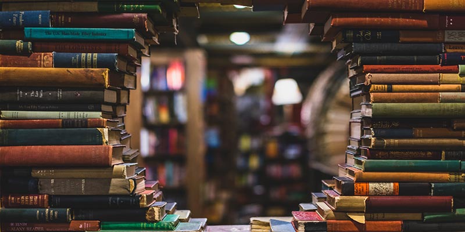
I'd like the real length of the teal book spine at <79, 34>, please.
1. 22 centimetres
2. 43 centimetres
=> 1
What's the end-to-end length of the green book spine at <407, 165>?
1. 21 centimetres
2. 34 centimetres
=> 1
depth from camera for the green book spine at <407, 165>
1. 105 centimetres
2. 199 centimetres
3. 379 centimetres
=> 1
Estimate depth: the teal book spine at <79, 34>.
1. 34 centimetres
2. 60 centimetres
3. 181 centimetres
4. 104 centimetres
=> 4
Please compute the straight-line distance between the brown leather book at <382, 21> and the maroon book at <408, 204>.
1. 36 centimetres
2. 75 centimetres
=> 1
